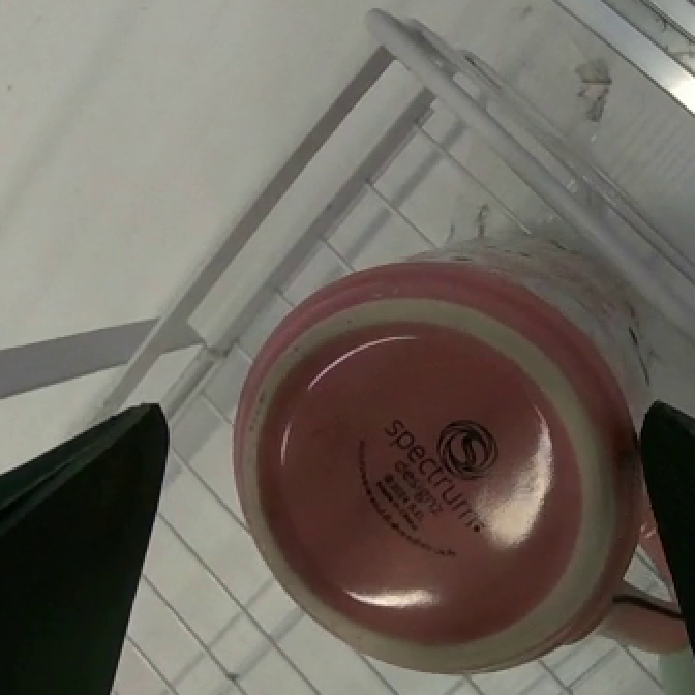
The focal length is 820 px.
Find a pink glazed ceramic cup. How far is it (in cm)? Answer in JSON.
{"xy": [441, 491], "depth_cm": 16.2}
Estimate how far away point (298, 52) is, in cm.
33.1
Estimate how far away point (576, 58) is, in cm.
29.8
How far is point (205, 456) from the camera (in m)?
0.366
